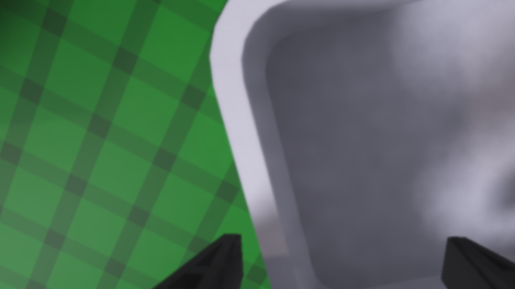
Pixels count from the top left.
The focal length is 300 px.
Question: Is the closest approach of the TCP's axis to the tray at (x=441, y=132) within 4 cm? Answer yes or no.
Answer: No.

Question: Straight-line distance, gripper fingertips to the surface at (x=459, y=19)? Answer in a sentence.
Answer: The surface at (x=459, y=19) lies roughly 8.8 cm from the fingertips.

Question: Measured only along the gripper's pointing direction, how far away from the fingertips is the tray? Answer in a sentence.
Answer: The gripper's remaining advance to be level with the tray is 2.3 cm.

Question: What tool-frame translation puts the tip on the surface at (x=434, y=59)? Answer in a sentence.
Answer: Relative to the gripper's fingertips, the surface at (x=434, y=59) is positioned 3.2 cm right, 6.1 cm up and 2.5 cm forward.

